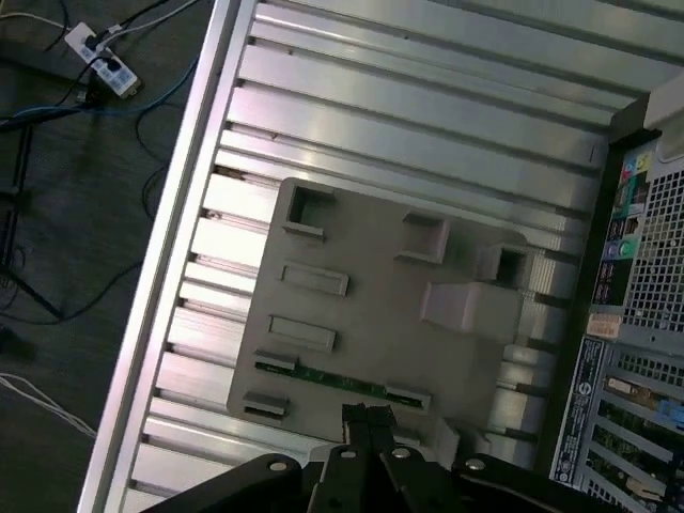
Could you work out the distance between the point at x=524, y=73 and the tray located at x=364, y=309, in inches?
9.9in
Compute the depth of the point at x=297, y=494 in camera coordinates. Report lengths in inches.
4.4in
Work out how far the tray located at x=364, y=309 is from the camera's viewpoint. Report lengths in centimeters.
35.5cm
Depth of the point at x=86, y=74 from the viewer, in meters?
1.162m
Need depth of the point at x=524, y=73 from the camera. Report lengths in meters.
0.372m
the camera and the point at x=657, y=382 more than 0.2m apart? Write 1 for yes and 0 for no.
1
